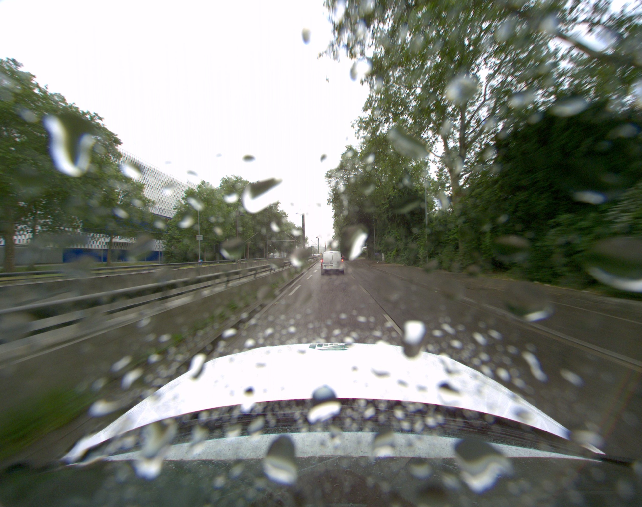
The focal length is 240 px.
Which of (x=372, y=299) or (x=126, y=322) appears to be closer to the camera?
(x=126, y=322)

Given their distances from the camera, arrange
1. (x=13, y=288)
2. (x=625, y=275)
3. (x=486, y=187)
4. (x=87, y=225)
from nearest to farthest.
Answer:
(x=625, y=275) → (x=13, y=288) → (x=486, y=187) → (x=87, y=225)

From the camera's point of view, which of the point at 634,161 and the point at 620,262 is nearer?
the point at 620,262

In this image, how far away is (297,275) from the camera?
15.4 m

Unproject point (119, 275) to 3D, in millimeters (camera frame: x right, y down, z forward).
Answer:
(-10177, 1135, 11870)

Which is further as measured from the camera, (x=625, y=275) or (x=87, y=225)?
(x=87, y=225)

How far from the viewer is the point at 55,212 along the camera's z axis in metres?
29.5

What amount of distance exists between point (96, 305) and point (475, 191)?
2039cm

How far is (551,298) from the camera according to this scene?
7323 mm

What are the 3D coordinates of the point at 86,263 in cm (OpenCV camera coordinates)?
(-4923, 224, 4955)

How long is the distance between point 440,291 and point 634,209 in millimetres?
5712

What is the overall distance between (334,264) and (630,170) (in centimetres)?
1358

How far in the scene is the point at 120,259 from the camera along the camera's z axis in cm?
5770

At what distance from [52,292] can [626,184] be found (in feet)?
65.4

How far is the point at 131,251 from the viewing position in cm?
6075

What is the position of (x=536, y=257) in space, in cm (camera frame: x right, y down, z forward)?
(916, 25, 1045)

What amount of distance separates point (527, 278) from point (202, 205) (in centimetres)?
4602

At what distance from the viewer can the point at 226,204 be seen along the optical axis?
54.8 m

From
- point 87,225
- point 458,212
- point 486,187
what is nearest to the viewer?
point 486,187

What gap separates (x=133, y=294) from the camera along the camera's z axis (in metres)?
12.6

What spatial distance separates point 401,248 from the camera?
1262 inches

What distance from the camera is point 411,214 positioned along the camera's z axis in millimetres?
29028

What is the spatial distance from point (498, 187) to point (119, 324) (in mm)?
14230
